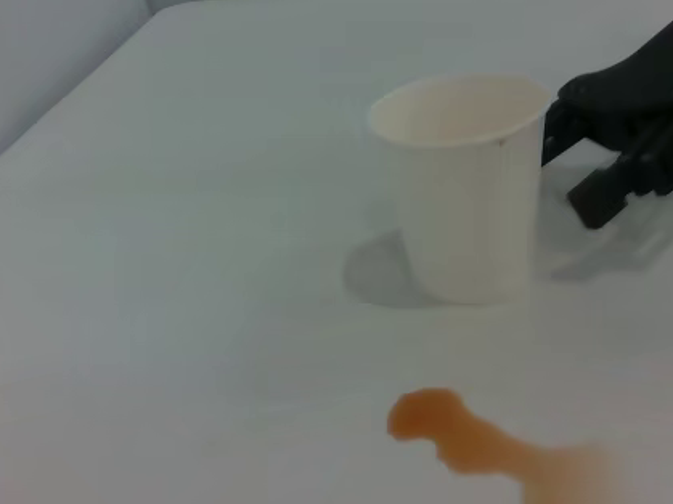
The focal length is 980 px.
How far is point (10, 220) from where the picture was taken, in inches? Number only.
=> 21.7
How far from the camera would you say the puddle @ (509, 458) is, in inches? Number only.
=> 13.3
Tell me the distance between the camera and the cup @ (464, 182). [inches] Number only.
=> 14.8
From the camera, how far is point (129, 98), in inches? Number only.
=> 27.6
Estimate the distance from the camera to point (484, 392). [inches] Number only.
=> 14.5
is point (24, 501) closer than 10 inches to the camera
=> No.
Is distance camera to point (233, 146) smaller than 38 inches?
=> Yes.
